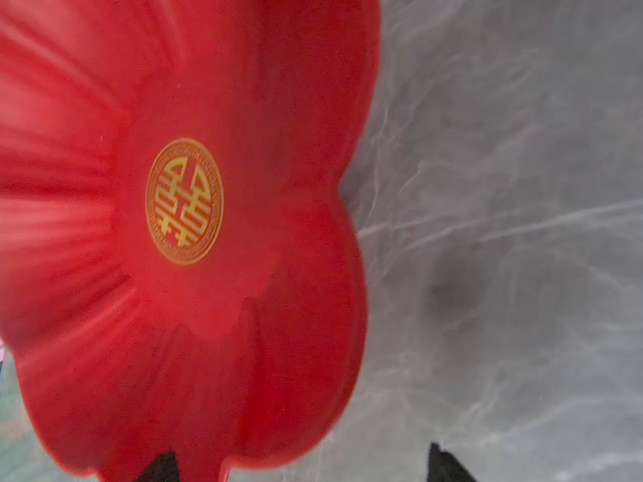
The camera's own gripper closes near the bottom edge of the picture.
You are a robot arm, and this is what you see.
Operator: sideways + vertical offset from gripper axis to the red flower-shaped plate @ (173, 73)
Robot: 6.3 centimeters left and 8.5 centimeters up.
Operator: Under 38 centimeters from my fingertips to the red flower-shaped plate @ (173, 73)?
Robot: Yes.
